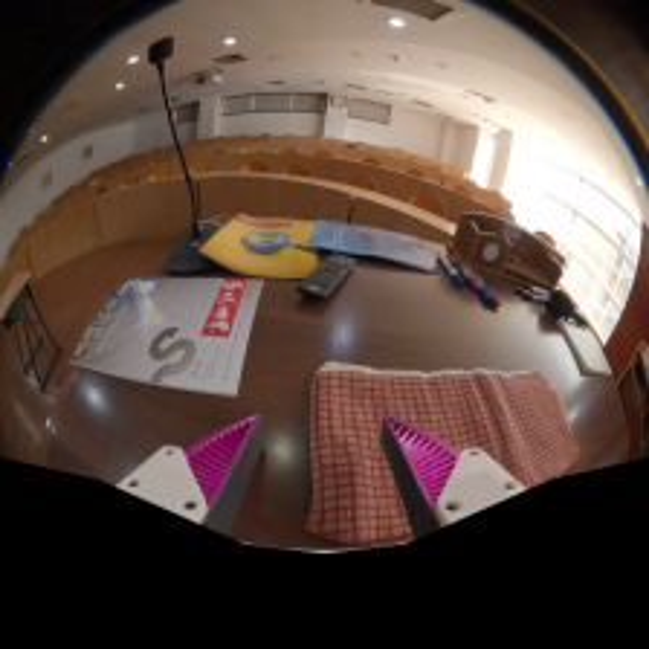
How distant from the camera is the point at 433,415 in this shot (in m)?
0.229

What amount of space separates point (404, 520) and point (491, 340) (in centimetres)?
32.2

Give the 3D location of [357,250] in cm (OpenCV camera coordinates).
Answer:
(6.6, -14.7, 49.5)

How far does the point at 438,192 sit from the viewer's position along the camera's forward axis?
7.862 ft

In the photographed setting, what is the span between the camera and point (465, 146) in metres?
4.665

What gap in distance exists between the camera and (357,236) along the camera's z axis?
566 mm

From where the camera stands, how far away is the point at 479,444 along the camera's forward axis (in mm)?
200

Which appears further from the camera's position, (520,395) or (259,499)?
(520,395)

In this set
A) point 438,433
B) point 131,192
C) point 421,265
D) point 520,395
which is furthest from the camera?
point 131,192

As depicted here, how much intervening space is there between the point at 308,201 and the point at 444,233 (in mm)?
1107

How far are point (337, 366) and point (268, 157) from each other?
3.495 metres

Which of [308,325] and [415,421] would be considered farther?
[308,325]

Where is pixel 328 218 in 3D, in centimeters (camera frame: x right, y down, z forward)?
(3.1, -82.1, 187.4)

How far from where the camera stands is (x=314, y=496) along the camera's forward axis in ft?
0.526

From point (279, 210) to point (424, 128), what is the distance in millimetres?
6063

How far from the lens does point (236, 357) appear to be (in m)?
0.269

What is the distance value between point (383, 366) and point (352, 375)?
0.051 metres

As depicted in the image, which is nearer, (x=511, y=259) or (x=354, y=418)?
(x=354, y=418)

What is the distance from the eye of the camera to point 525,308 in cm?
45.8

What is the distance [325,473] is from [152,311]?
0.310 metres

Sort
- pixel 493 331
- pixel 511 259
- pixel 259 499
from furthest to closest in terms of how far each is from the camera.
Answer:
pixel 511 259
pixel 493 331
pixel 259 499

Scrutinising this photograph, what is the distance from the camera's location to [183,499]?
2.37 inches

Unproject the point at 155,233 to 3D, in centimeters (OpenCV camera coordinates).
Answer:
(-204.8, -108.8, 239.9)
